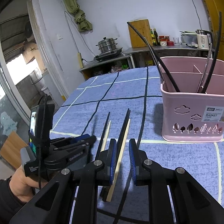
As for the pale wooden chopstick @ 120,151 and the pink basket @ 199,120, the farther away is the pale wooden chopstick.
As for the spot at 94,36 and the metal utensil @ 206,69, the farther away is the spot at 94,36.
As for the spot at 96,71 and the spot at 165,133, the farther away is the spot at 96,71.
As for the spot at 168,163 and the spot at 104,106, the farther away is the spot at 104,106.
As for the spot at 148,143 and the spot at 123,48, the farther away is the spot at 123,48.
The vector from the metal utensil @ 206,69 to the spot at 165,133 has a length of 143mm.
